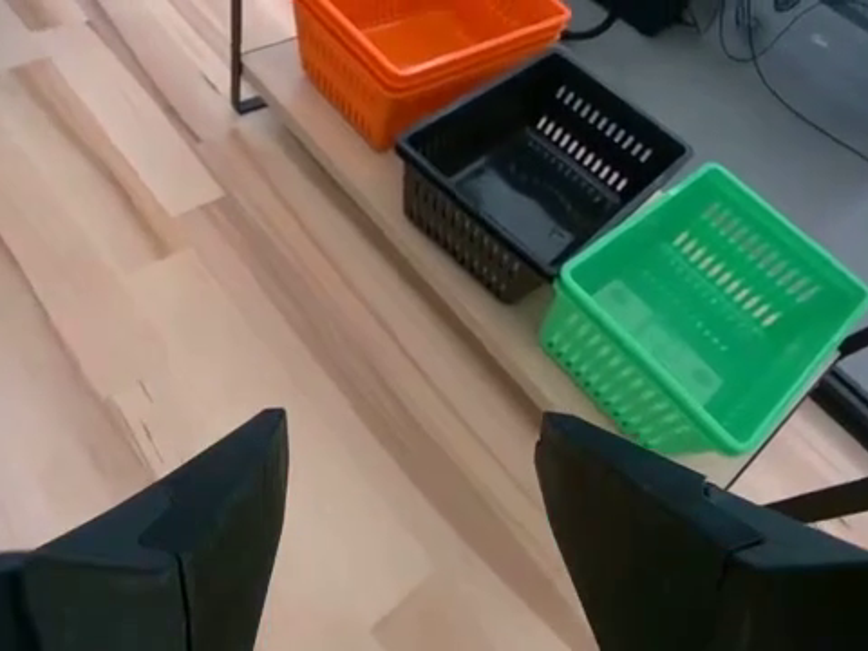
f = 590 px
tell me up or down in the wrist image to point at the black basket at x=539, y=160
Tell me briefly.
Answer:
Up, in the image.
Find the left/right offset of the black basket at x=539, y=160 relative to the tips of the gripper. I need it in centimeters. Tell me briefly.
Answer:
About 10.8 cm to the right.
Tell me if the green basket at x=707, y=306 is further right than the fingers. (yes/no)
Answer:
Yes.
